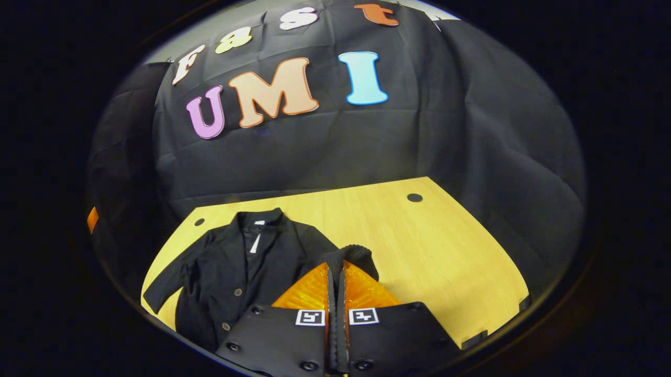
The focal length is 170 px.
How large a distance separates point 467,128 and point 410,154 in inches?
13.51

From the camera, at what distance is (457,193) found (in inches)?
28.69

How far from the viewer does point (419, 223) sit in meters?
0.425

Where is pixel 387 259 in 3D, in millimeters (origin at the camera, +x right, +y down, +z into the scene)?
(121, 134, 343)

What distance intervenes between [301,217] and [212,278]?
34.6 cm

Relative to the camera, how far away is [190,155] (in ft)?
2.269

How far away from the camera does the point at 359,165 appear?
2.280ft

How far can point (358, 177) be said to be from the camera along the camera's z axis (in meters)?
0.729

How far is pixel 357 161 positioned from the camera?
26.98 inches

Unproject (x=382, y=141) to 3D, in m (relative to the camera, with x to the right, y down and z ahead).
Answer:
(0.202, -0.290, 0.621)

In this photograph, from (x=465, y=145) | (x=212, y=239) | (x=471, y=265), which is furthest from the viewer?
(x=465, y=145)

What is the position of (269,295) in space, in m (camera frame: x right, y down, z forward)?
(-0.128, 0.208, 0.290)

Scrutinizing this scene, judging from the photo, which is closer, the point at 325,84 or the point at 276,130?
the point at 325,84

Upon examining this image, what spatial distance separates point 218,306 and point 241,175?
2.322 feet

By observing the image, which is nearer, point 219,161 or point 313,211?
point 313,211

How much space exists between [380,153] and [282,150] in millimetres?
416

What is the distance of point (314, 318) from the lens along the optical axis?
6.4 cm

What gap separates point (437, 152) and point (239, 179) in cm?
95.3

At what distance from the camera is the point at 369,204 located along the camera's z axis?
21.25 inches

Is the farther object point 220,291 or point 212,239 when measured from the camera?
point 212,239

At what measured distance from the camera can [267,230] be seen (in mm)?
456

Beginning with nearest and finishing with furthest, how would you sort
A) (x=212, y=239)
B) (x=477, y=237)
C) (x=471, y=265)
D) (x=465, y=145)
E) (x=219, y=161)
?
(x=471, y=265), (x=477, y=237), (x=212, y=239), (x=465, y=145), (x=219, y=161)

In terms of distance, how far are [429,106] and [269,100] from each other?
2.132 ft
